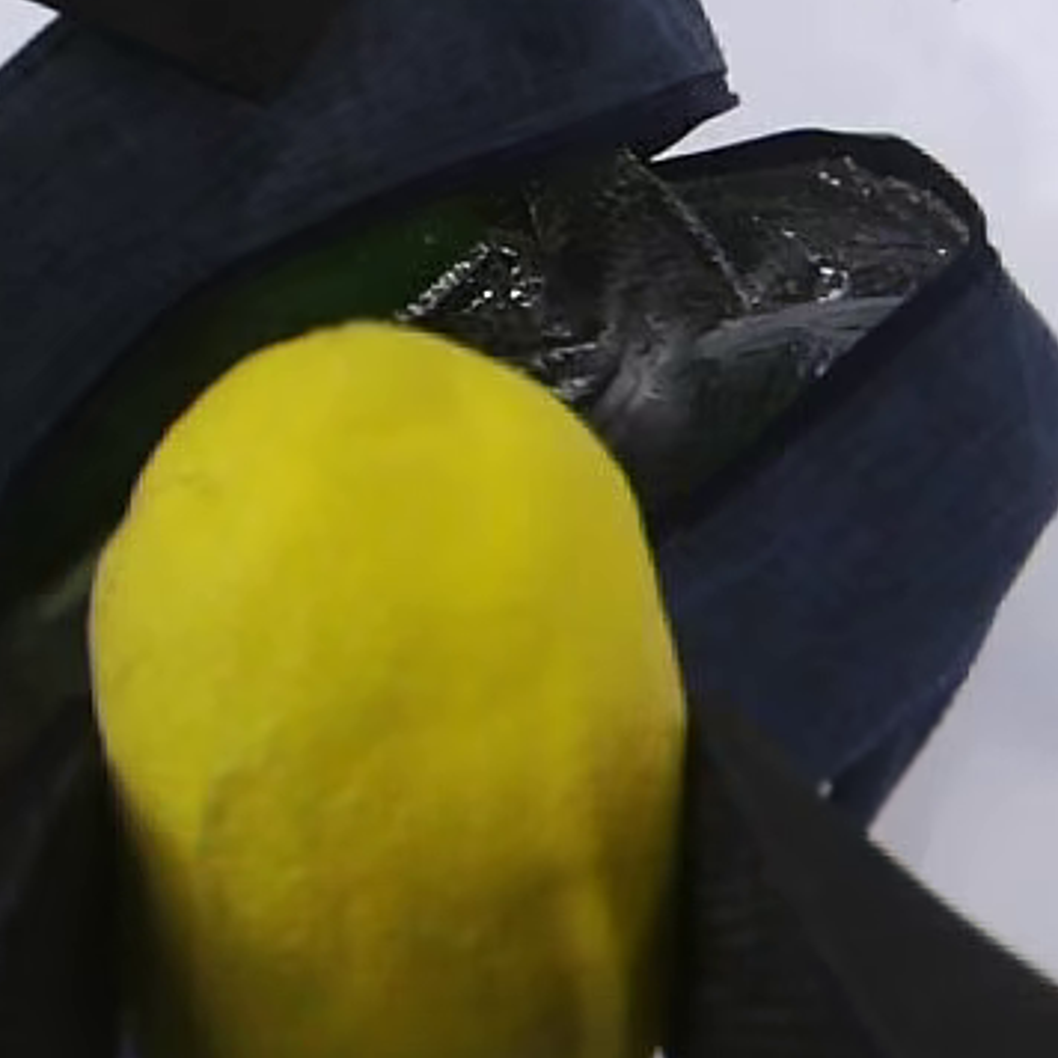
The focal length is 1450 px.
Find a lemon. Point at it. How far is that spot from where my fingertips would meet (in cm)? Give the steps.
Where the fingertips would meet: pixel (390, 798), depth ≈ 12.1 cm
Lemon: pixel (387, 682), depth ≈ 9.8 cm
Forward = object depth − fingertip depth = 9.8 − 12.1 = -2.3 cm
Right of the fingertips ≈ 0.0 cm
Down from the fingertips ≈ -1.3 cm
Distance = √(forward² + right² + down²) = √((-2.3)² + 0.0² + (-1.3)²) = 2.6 cm
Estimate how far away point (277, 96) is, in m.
0.203
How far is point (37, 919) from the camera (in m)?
0.092
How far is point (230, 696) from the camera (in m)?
0.098
